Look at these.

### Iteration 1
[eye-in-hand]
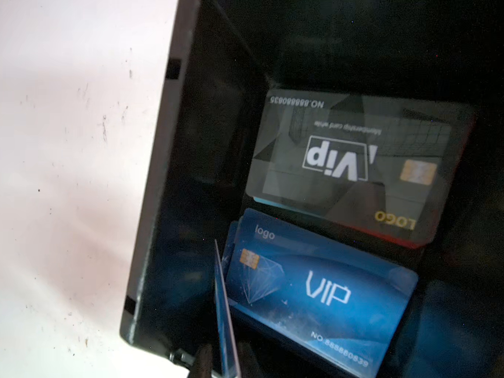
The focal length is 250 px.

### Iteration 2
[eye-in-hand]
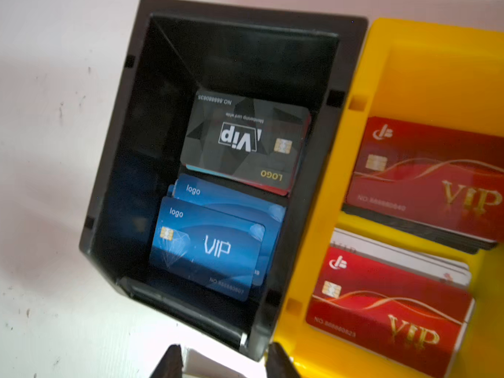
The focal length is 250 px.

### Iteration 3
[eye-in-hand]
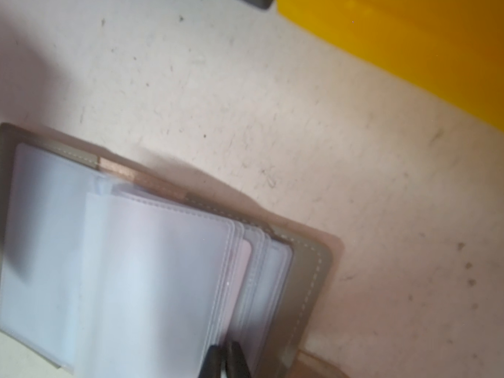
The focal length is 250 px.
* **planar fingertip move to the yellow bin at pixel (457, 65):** right: 4 centimetres, up: 9 centimetres
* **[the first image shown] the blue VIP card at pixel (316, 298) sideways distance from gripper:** right: 5 centimetres
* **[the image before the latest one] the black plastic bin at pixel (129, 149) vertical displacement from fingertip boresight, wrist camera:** up: 5 centimetres
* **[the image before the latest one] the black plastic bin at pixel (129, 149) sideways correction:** left: 6 centimetres
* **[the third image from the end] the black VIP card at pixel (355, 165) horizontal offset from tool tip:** right: 6 centimetres
